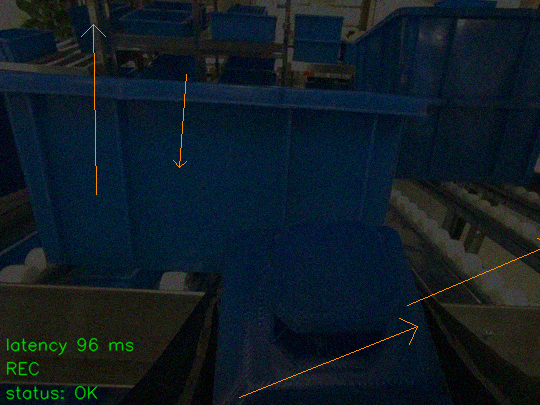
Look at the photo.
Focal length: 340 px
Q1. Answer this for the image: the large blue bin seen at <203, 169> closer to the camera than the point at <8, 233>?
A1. yes

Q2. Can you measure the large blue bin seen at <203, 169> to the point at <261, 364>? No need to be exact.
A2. 0.23 metres

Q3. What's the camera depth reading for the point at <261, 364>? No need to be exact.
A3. 0.06 metres

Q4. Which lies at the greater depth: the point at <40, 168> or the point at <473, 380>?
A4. the point at <40, 168>

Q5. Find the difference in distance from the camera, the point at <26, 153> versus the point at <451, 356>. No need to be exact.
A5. 0.20 metres

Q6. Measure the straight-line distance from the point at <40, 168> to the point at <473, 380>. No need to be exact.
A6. 0.32 metres

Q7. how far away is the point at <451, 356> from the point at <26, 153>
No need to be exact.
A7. 0.32 metres

